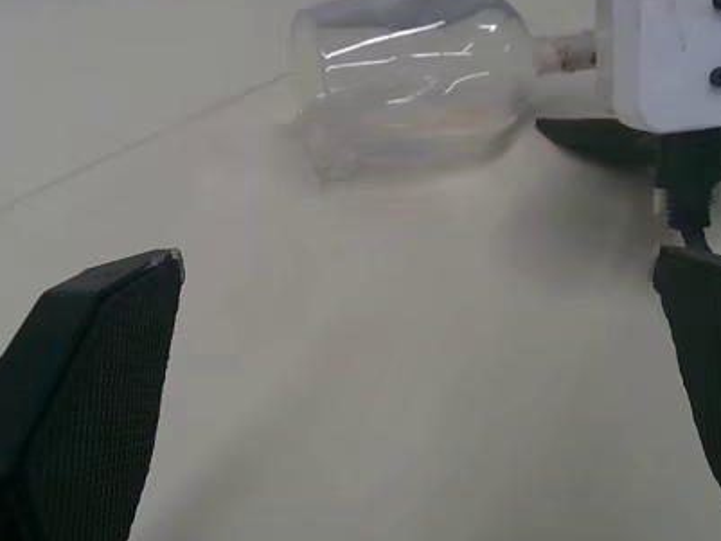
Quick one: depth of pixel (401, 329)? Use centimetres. About 21.1 cm.
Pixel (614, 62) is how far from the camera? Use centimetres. About 19.0 cm.
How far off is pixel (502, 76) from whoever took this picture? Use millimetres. About 281 mm.
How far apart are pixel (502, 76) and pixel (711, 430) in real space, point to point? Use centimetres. About 21.7 cm.
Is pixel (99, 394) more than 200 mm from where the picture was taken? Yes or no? No.
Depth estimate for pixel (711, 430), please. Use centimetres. About 8.8 cm.
